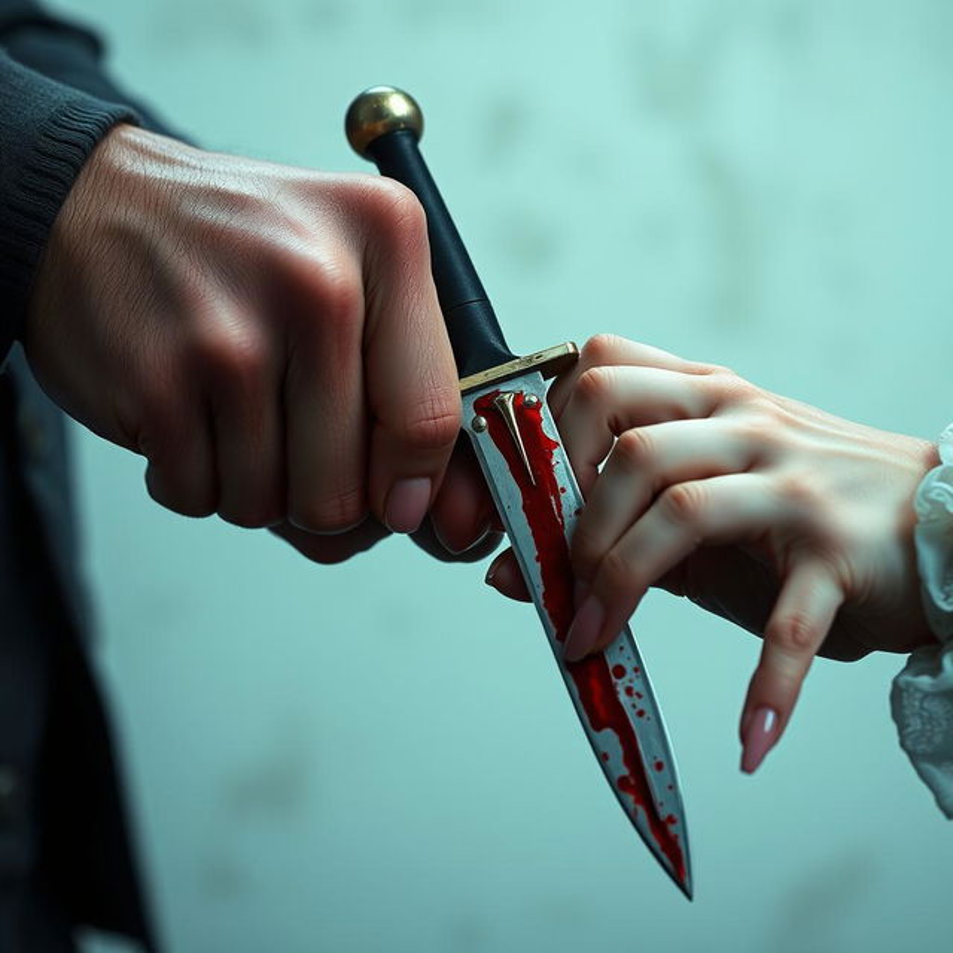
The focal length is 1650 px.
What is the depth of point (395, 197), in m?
0.436
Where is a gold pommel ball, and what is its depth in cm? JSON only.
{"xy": [380, 116], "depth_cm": 48.1}
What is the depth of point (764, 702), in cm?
41.1
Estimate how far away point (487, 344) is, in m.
0.460
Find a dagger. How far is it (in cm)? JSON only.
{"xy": [536, 492], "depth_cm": 45.0}
